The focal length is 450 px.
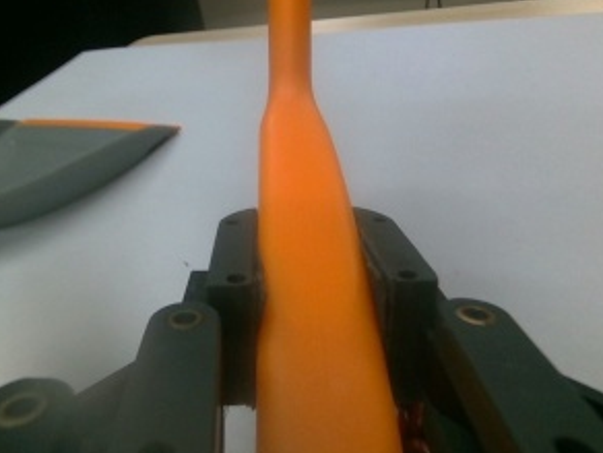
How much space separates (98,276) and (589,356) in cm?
19.6

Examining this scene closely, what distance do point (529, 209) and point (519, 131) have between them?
2.39 inches

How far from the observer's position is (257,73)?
1.176 feet

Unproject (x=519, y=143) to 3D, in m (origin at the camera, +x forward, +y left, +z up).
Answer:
(0.226, -0.105, 0.040)

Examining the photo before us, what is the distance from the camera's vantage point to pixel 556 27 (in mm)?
313

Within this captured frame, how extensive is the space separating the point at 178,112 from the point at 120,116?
56mm

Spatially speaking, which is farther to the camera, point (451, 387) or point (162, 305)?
point (162, 305)

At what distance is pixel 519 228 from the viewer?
0.185 meters

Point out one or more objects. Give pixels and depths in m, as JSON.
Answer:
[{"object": "brush", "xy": [310, 313], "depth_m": 0.080}]

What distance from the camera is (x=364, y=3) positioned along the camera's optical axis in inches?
53.46

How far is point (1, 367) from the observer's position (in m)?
0.177

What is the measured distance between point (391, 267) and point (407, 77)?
0.250m

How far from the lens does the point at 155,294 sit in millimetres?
193

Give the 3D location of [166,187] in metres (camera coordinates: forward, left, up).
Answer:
(0.257, 0.080, 0.023)

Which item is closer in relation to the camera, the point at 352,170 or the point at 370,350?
the point at 370,350

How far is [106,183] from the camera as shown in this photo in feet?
0.892

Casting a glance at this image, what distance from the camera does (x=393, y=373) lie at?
81 mm

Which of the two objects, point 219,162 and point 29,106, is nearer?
point 219,162
